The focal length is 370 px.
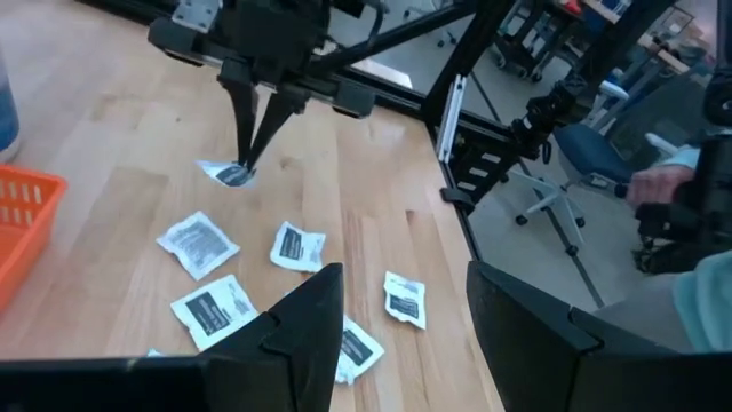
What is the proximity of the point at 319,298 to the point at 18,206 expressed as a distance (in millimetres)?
307

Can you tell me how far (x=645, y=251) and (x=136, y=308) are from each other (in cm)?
318.3

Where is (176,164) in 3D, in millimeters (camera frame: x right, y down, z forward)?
(-201, -48, 385)

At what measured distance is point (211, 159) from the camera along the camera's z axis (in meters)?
0.409

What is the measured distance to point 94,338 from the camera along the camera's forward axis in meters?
0.254

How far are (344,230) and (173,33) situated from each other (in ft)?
0.811

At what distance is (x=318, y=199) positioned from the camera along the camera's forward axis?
44.0 cm

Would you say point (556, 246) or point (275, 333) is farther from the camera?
point (556, 246)

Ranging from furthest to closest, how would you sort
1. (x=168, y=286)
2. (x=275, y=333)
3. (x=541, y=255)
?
(x=541, y=255)
(x=168, y=286)
(x=275, y=333)

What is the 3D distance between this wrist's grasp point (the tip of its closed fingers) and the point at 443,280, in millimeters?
346

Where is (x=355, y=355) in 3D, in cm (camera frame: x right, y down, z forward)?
(-1.2, 12.8, 32.5)

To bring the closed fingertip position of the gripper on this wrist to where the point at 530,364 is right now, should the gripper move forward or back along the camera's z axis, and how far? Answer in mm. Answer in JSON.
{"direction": "back", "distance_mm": 38}

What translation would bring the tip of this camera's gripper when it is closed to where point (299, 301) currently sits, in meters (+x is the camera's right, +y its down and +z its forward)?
(-0.025, 0.000, -0.031)

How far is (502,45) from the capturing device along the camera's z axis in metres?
4.609

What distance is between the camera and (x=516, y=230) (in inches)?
85.01

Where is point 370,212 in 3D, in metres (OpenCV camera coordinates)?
(0.001, 0.003, 0.466)

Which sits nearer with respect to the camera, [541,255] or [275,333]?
[275,333]

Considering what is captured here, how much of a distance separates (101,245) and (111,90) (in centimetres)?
21.4

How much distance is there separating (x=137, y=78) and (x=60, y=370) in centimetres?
51.2

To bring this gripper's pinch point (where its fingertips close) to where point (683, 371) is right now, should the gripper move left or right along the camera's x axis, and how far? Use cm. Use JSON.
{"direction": "right", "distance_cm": 2.4}

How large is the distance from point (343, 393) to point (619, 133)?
2558 mm

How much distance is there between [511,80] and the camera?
422.4 centimetres

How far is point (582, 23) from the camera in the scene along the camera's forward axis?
3813 mm

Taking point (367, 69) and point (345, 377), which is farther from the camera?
point (367, 69)

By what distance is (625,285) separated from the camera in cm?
227.3

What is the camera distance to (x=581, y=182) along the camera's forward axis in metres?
2.020

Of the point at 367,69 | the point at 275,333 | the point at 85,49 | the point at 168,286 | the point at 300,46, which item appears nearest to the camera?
the point at 275,333
